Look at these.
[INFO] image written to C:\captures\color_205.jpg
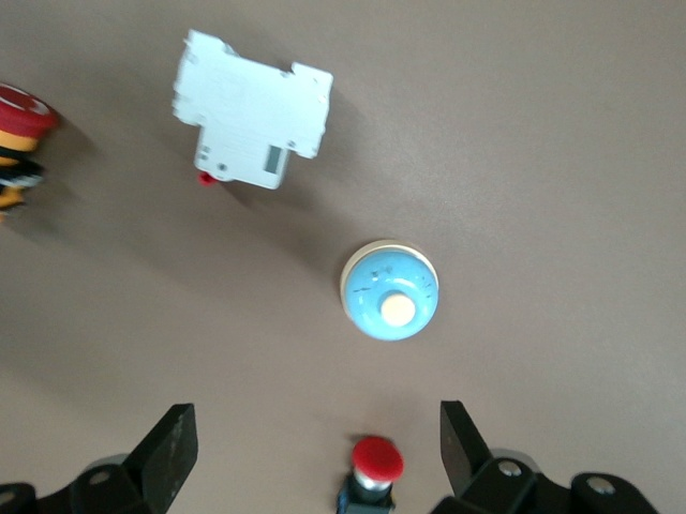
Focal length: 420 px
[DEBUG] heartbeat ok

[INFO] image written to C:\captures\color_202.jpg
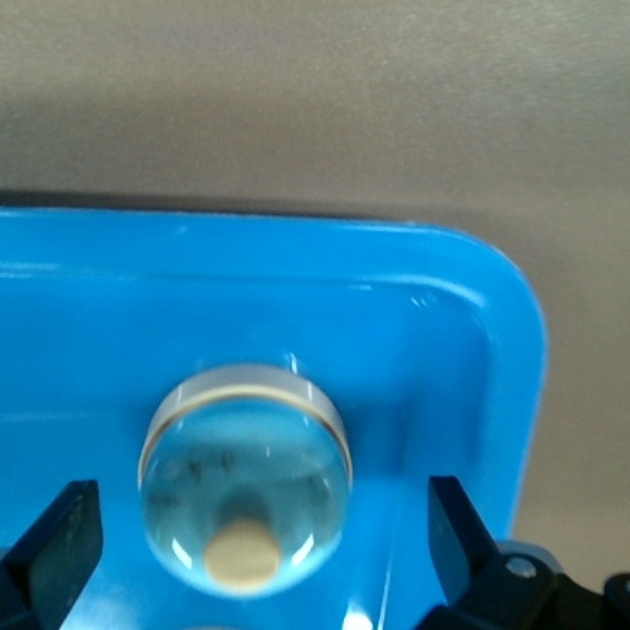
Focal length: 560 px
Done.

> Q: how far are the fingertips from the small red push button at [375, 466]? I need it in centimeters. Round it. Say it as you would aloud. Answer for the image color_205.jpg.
sixteen centimetres
